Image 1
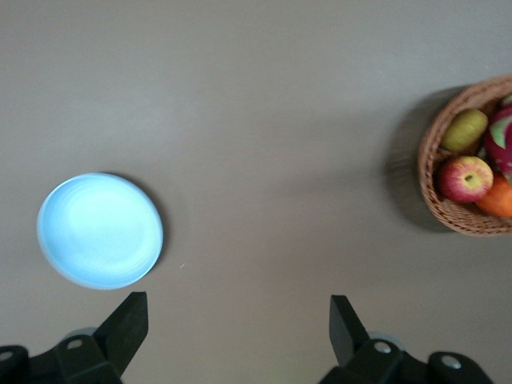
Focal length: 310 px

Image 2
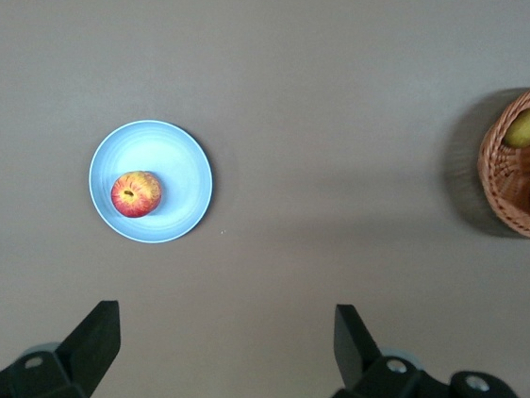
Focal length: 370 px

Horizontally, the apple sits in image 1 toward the right.
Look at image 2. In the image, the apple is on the left.
